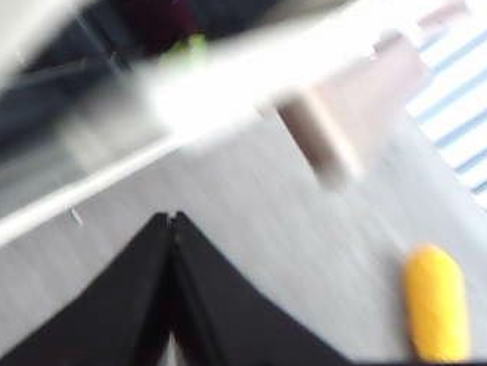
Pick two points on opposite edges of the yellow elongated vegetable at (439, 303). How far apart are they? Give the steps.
Actual span ~ 4.5 cm
Edges: (408, 307), (464, 300)
Apparent span = sqrt((464 - 408)**2 + (307 - 300)**2) = 56 px
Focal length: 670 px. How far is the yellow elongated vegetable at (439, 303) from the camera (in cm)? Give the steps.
Distance from the camera = focal length * actual span / apparent span = 670 * 4.5 / 56 = 53.8 cm
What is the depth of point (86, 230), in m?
0.364
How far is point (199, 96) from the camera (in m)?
0.208
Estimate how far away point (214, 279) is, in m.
0.100
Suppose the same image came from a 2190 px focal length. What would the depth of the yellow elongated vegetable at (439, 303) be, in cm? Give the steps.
Distance from the camera = focal length * actual span / apparent span = 2190 * 4.5 / 56 = 176.0 cm
